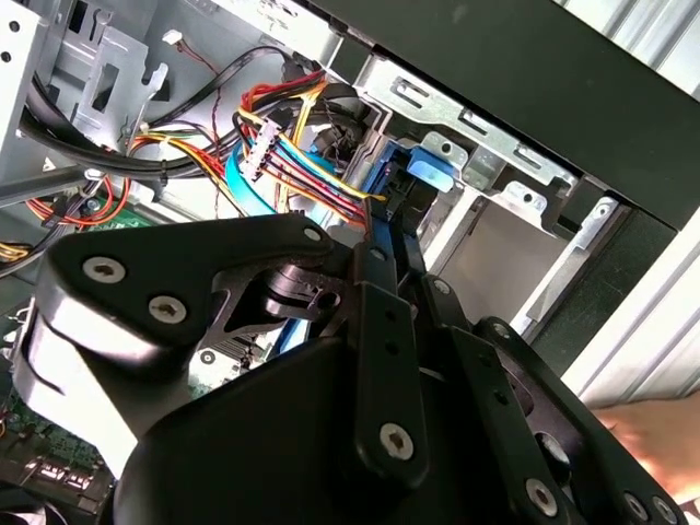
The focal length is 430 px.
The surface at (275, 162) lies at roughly 15.1 cm from the camera.
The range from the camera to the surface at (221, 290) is 8.9 cm.
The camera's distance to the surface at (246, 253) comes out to 9.3 cm.
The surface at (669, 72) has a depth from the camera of 29.4 cm.
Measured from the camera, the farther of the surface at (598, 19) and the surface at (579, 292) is the surface at (598, 19).
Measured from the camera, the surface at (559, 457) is 9.1 cm away.
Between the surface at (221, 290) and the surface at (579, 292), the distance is 12.7 cm.
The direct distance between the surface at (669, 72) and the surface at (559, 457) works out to 31.8 cm.
